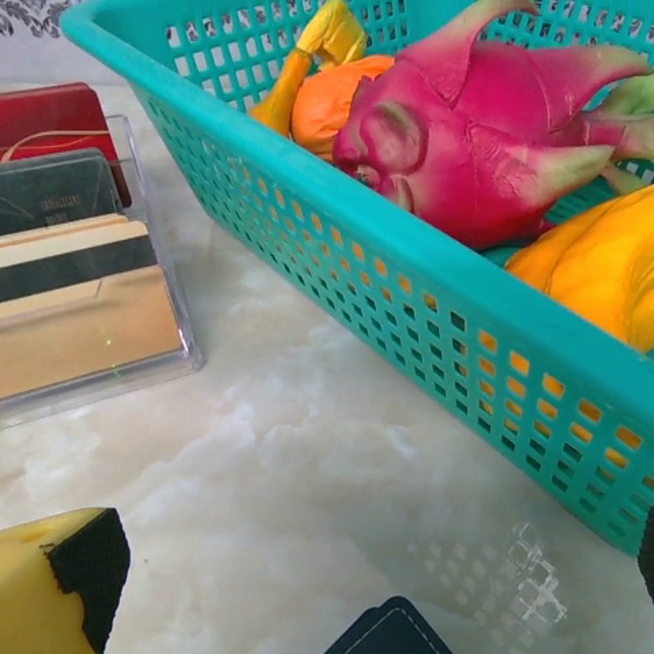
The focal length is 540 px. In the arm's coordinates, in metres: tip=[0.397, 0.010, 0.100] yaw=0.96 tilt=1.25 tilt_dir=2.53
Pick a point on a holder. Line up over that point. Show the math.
Holder: at (387, 630)
Where the gripper would land: below the image
Error right in the image: about 0.001 m
Error up in the image: about 0.007 m
Image right, in the arm's axes = (cos(yaw), sin(yaw)) = (cos(0.96), sin(0.96)) = (0.574, 0.819)
Image up, in the arm's axes = (-sin(yaw), cos(yaw)) = (-0.819, 0.574)
Move = error right * image right + error up * image up = 0.001 * (0.574, 0.819) + 0.007 * (-0.819, 0.574) = (-0.005, 0.005) m
Goal = tip + move = (0.397, 0.010) + (-0.005, 0.005) = (0.392, 0.015) m
Length of the move = sqrt((-0.005)^2 + 0.005^2) = 0.007 m
Lined up before the move (within 0.02 m)? 0.007 < 0.02, so yes
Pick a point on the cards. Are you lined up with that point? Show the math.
Cards: at (44, 271)
Where the gripper would land: below the image
Error right in the image: about -0.131 m
Error up in the image: about 0.122 m
Image right, in the arm's axes = (cos(yaw), sin(yaw)) = (cos(0.96), sin(0.96)) = (0.574, 0.819)
Image up, in the arm's axes = (-sin(yaw), cos(yaw)) = (-0.819, 0.574)
Move = error right * image right + error up * image up = -0.131 * (0.574, 0.819) + 0.122 * (-0.819, 0.574) = (-0.175, -0.037) m
Goal = tip + move = (0.397, 0.010) + (-0.175, -0.037) = (0.222, -0.027) m
Length of the move = sqrt((-0.175)^2 + (-0.037)^2) = 0.179 m
Lined up (within 0.02 m)? 0.179 >= 0.02, so no
